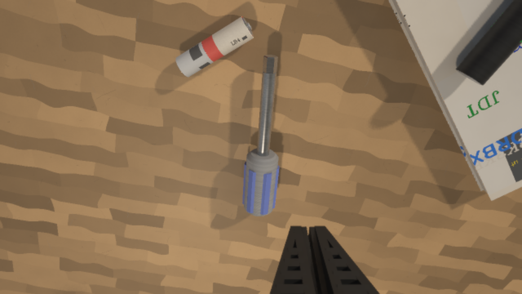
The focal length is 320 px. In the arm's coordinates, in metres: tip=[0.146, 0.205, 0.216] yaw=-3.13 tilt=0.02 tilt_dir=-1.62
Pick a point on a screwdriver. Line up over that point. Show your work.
Screwdriver: at (262, 157)
Going straight down, the gripper lands at: (285, 116)
Error right in the image ~ -0.017 m
Error up in the image ~ -0.023 m
Image right, in the arm's axes = (cos(yaw), sin(yaw)) = (cos(-3.13), sin(-3.13)) = (-1.000, -0.012)
Image up, in the arm's axes = (-sin(yaw), cos(yaw)) = (0.012, -1.000)
Move = error right * image right + error up * image up = -0.017 * (-1.000, -0.012) + (-0.023) * (0.012, -1.000) = (0.017, 0.023) m
New position = tip + move = (0.146, 0.205) + (0.017, 0.023) = (0.163, 0.228) m
Length of the move = sqrt(0.017**2 + 0.023**2) = 0.029 m
Lined up before moving (within 0.02 m)? 0.029 >= 0.02, so no
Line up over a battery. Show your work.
Battery: at (214, 46)
Going straight down, the gripper lands at: (285, 116)
Error right in the image ~ -0.046 m
Error up in the image ~ 0.052 m
Image right, in the arm's axes = (cos(yaw), sin(yaw)) = (cos(-3.13), sin(-3.13)) = (-1.000, -0.012)
Image up, in the arm's axes = (-sin(yaw), cos(yaw)) = (0.012, -1.000)
Move = error right * image right + error up * image up = -0.046 * (-1.000, -0.012) + 0.052 * (0.012, -1.000) = (0.047, -0.051) m
New position = tip + move = (0.146, 0.205) + (0.047, -0.051) = (0.193, 0.154) m
Length of the move = sqrt(0.047**2 + (-0.051)**2) = 0.069 m
Lined up before moving (within 0.02 m)? 0.069 >= 0.02, so no
